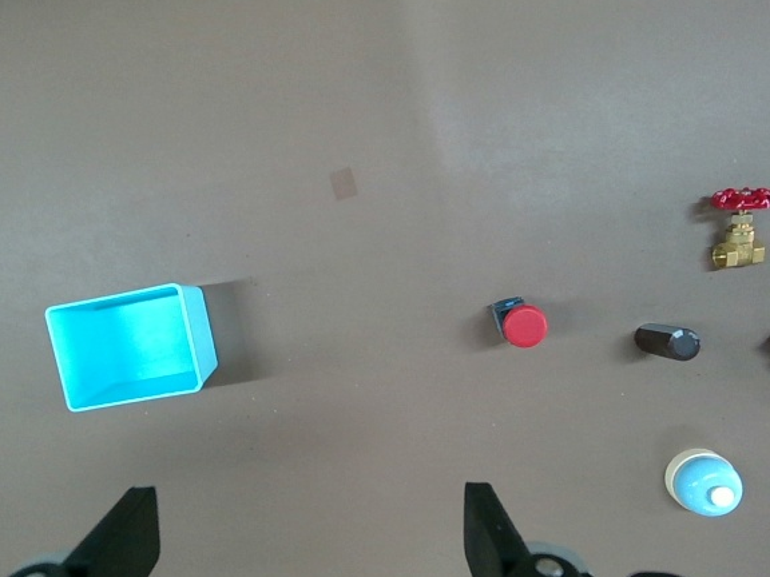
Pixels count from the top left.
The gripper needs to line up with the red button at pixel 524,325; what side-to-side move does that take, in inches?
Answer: Right: 6.6 in.
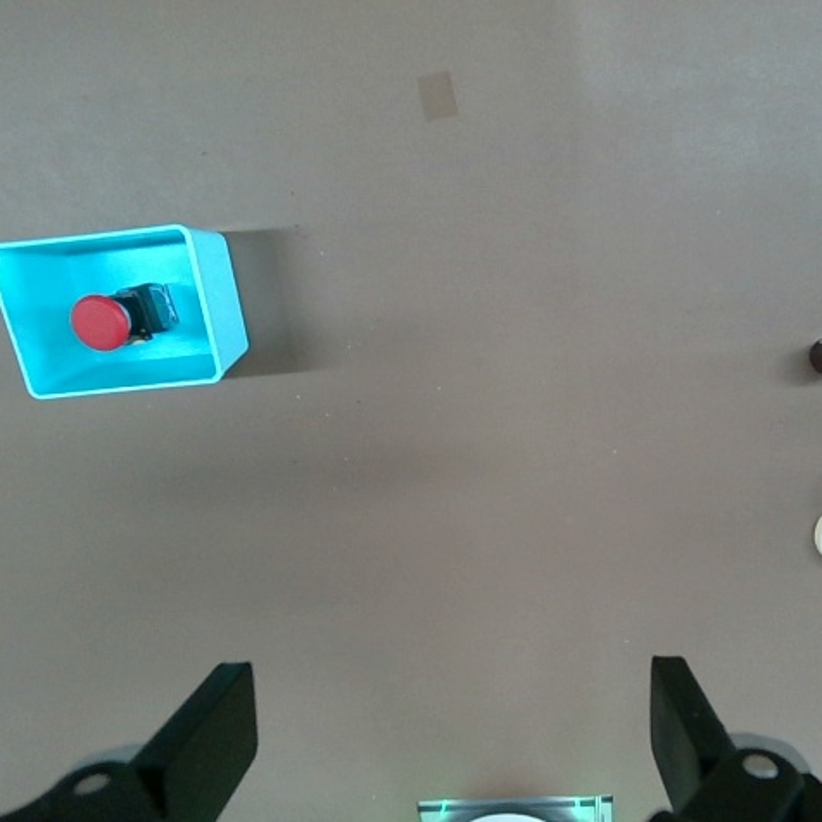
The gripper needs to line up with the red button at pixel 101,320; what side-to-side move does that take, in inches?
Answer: Left: 10.2 in.
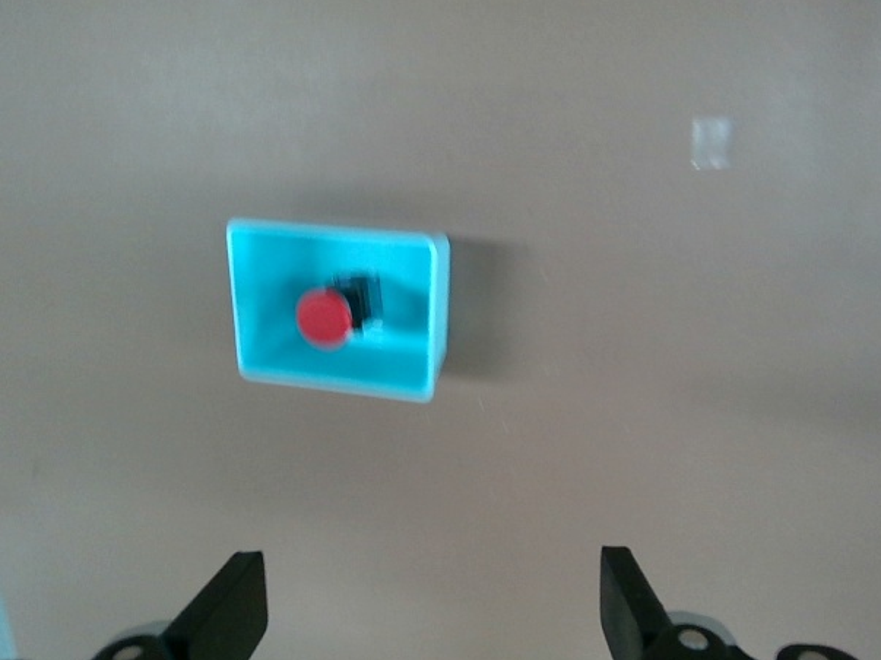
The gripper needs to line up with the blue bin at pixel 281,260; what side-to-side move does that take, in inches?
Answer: Left: 5.2 in.
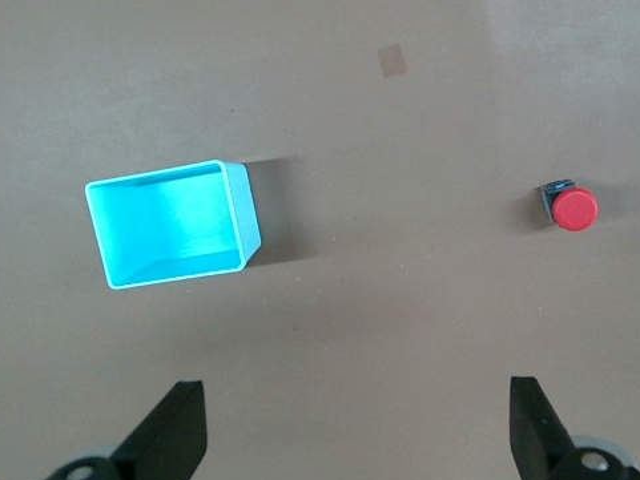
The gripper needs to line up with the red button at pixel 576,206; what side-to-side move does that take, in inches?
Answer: Right: 6.7 in.
